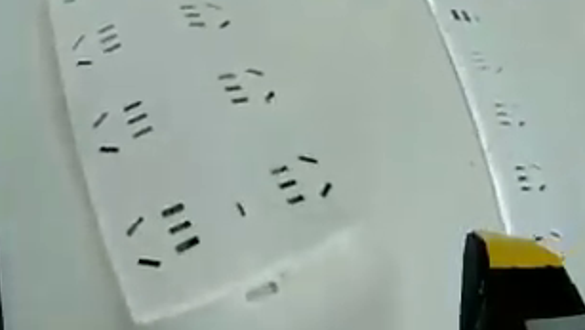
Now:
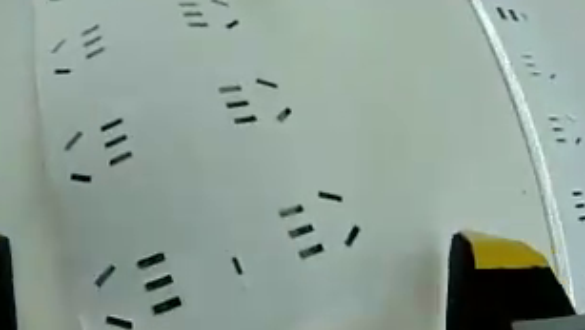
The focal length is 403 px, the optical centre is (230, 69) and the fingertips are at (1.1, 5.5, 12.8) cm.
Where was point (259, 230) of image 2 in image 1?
[254, 184]
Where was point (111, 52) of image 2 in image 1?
[126, 47]
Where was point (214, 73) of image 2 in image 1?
[213, 64]
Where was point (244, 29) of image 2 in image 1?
[235, 28]
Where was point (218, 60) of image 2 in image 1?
[215, 53]
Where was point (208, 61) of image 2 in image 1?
[207, 55]
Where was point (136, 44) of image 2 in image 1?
[147, 41]
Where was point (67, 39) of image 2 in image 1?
[85, 35]
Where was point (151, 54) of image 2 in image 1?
[160, 49]
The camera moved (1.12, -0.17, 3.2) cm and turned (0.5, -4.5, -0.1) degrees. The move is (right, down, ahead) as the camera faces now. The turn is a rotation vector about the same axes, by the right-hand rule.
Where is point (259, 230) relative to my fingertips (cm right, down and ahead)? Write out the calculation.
In image 1: (254, 184)
Lens distortion: too large to triangulate
Estimated depth ≈ 9.8 cm
Right of the camera ≈ 0.7 cm
Down from the camera ≈ 4.2 cm
Offset = (right, down, depth) - fingertips = (0.7, 4.2, 9.8) - (1.1, 5.5, 12.8) = (-0.4, -1.3, -3.0) cm
Would closing now pinch that exact spot? maybe
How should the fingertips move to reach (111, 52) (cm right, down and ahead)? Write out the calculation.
In image 1: (126, 47)
Lens distortion: small
Corrected for the turn = (126, 47) rotated by (-0.5, 4.5, 0.1) degrees = (159, 51)
Disparity in x = 159 - 111 = 48 px
Pixels from centre = 159 - 230 = -71 px
Depth = (focal length × move right - pixels from centre × move ahead) / disparity = (403 × 1.12 - (-71) × 3.2) / 48 = (451.36 - (-227.2)) / 48 = 678.56 / 48 = 14.1 cm
Right of the camera = (x - centre x) × depth / focal length = (111 - 230) × 14.1 / 403 = -4.2 cm
Down from the camera = (y - centre y) × depth / focal length = (52 - 69) × 14.1 / 403 = -0.6 cm
Offset = (right, down, depth) - fingertips = (-4.2, -0.6, 14.1) - (1.1, 5.5, 12.8) = (-5.3, -6.1, 1.3) cm
Would closing now pinch that exact spot? no
